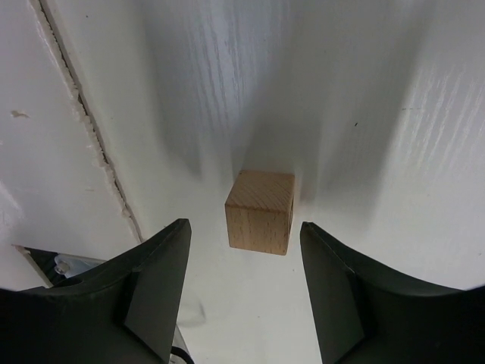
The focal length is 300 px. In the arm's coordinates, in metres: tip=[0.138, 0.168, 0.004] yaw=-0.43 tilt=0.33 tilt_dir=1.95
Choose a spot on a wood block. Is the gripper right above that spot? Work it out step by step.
Wood block: at (260, 200)
Spot straight below the gripper: (242, 229)
Error right in the picture ≈ 0.009 m
Error up in the picture ≈ 0.021 m
Picture right, in the arm's axes = (cos(yaw), sin(yaw)) = (cos(-0.43), sin(-0.43)) = (0.909, -0.417)
Picture up, in the arm's axes = (-sin(yaw), cos(yaw)) = (0.417, 0.909)
Move = error right × picture right + error up × picture up = 0.009 × (0.909, -0.417) + 0.021 × (0.417, 0.909) = (0.017, 0.015) m
Goal = tip + move = (0.138, 0.168) + (0.017, 0.015) = (0.155, 0.183) m
Length of the move = √(0.017² + 0.015²) = 0.023 m
Lined up (within 0.02 m)? 0.023 ≥ 0.02, so no
